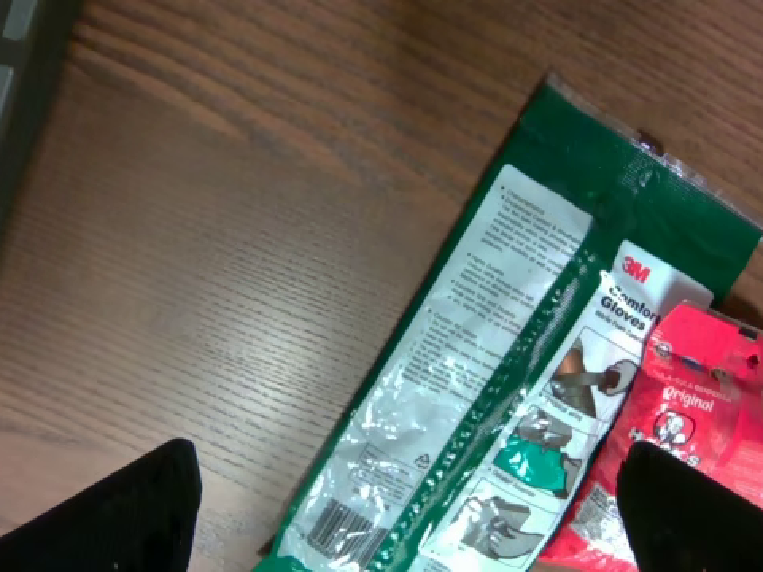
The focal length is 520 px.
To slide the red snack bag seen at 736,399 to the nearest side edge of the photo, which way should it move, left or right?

right

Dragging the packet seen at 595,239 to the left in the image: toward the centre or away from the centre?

toward the centre

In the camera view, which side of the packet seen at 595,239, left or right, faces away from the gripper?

right

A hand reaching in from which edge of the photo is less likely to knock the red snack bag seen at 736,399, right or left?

left

